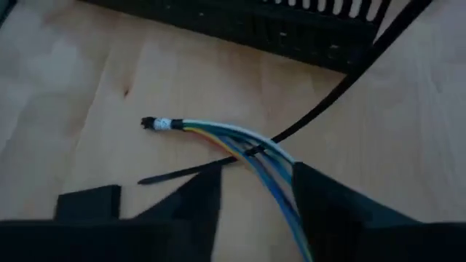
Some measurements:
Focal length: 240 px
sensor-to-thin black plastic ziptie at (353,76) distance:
191 millimeters
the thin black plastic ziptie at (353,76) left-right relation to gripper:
Right
